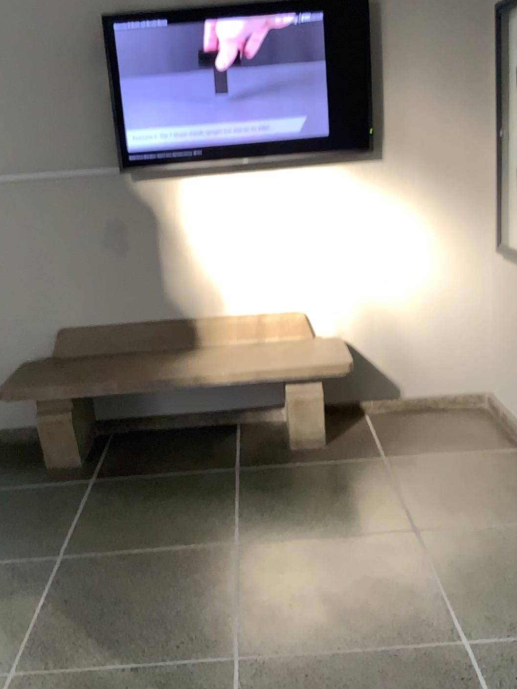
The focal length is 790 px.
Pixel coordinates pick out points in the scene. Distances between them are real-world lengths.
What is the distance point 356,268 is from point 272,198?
57cm

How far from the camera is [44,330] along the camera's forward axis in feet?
13.7

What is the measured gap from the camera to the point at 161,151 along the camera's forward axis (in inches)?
152

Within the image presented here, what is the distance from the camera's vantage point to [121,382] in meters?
3.76

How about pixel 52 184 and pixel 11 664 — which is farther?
pixel 52 184

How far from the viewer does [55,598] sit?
9.05 feet

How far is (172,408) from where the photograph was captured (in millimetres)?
3952

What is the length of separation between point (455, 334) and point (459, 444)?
27.6 inches

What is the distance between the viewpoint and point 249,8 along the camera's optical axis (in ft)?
12.3

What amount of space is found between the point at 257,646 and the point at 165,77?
8.58 feet

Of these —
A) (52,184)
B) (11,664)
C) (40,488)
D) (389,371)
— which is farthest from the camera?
(389,371)

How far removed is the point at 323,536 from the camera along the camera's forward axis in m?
3.04

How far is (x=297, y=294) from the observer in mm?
4143

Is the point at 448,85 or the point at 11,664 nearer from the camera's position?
the point at 11,664

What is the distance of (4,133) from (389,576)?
9.14 ft

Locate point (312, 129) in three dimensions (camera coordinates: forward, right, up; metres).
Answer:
(3.84, 0.26, 1.05)

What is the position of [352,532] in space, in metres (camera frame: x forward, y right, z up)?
(3.05, 0.36, -0.72)

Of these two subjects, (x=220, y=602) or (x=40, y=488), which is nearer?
(x=220, y=602)

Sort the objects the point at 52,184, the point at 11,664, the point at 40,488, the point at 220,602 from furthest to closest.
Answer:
the point at 52,184 > the point at 40,488 > the point at 220,602 > the point at 11,664

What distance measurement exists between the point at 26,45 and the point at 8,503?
218 cm

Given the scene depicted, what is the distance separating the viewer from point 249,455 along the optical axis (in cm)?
380

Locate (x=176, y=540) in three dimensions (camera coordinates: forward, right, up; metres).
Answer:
(3.10, -0.32, -0.77)

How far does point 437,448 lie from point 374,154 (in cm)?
147
